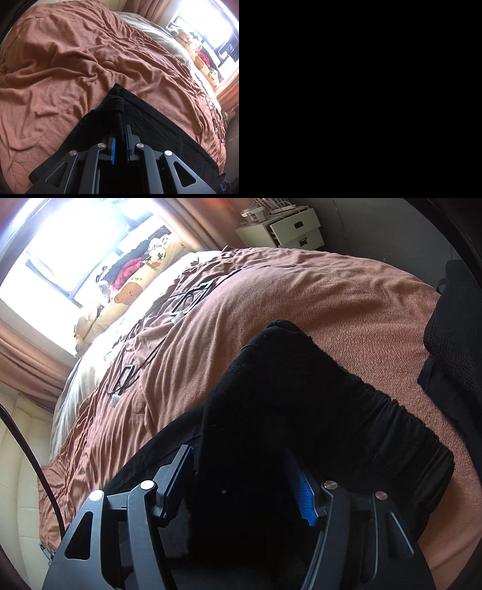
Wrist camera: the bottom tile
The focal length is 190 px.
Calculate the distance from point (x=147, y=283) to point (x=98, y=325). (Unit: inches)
19.1 in

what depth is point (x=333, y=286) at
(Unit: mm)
177 mm

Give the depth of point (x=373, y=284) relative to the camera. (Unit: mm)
165 mm

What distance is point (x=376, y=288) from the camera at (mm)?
161 mm

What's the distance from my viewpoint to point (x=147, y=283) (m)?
1.054 m

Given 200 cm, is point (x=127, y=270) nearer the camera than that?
yes

